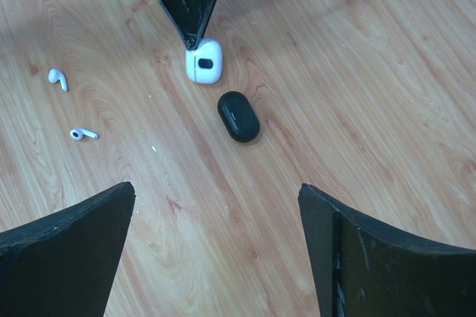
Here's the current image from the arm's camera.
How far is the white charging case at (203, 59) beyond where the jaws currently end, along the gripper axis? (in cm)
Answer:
22.3 centimeters
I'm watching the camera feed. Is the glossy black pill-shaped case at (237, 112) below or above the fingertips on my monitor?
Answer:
above
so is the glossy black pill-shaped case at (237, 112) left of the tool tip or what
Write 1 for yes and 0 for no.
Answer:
0
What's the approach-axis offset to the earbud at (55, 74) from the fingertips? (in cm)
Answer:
23.3 centimeters
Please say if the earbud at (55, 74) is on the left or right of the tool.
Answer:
left
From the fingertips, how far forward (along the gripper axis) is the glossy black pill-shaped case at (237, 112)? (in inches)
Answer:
7.0 inches
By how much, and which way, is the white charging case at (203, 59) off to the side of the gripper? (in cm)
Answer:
left: 2.0 centimeters
